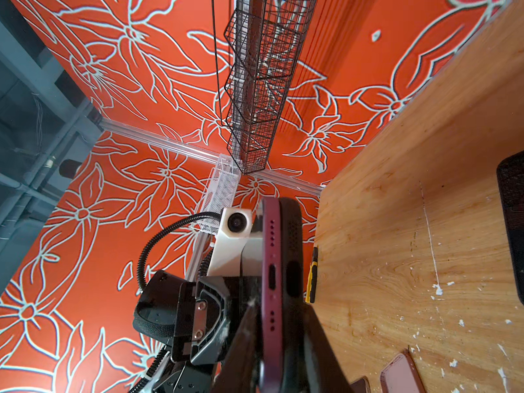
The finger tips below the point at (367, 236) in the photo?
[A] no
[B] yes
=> [B]
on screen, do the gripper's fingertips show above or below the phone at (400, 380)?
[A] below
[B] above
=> [B]
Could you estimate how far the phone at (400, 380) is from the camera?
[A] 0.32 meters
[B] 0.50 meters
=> [A]
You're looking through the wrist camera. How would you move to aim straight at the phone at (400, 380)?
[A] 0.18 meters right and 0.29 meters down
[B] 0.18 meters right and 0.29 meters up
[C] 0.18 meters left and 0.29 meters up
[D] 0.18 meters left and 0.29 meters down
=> [A]
